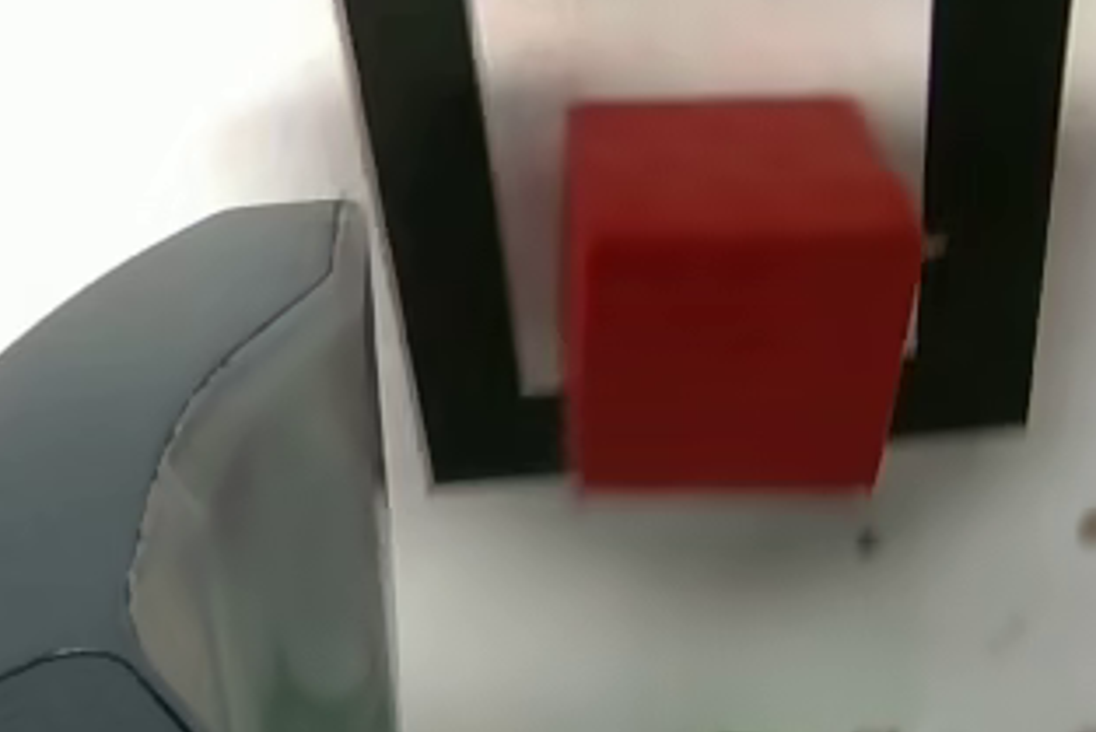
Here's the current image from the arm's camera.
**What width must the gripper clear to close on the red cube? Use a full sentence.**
The estimated width of the red cube is 41 mm.

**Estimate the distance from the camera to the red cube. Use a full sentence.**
Looking through the camera, the red cube is about 161 mm away.

